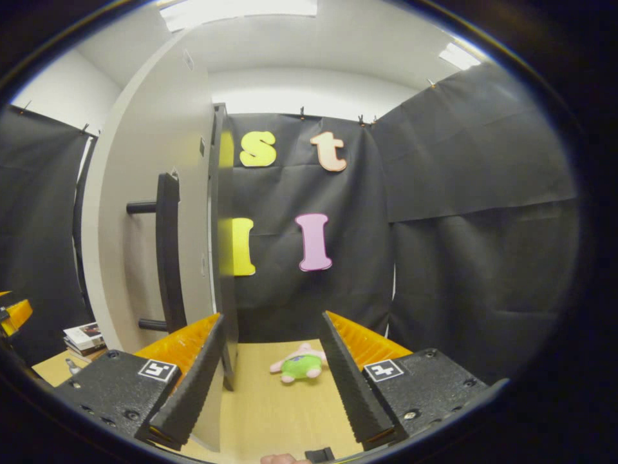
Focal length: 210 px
Point (264,241) and point (352,336) differ in depth, and the closer of them is point (352,336).
From where the picture was taken, point (383,99) is about 1135 millimeters away.
The range from the camera to point (376,297) is 1023 millimeters.
Looking through the camera, point (268,91) is about 1024 millimeters away.
